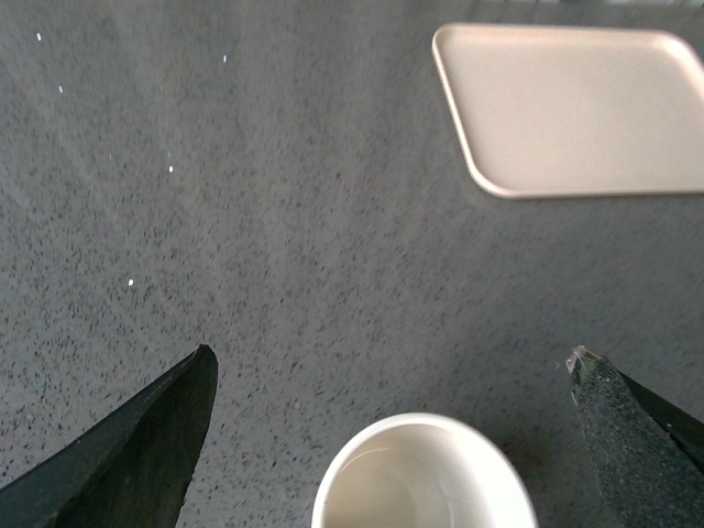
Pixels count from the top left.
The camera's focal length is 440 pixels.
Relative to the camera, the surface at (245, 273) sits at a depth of 307 mm.
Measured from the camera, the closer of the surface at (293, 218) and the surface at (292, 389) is the surface at (292, 389).
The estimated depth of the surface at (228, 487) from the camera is 249 mm.
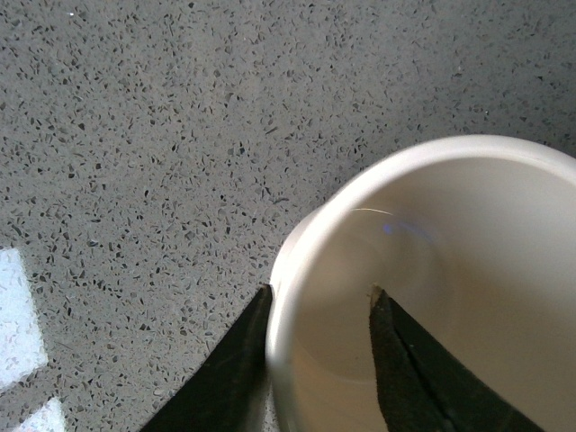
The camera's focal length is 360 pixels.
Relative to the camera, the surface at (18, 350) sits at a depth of 146 mm.
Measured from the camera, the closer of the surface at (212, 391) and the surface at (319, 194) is the surface at (212, 391).
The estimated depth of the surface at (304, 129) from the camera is 161 mm.
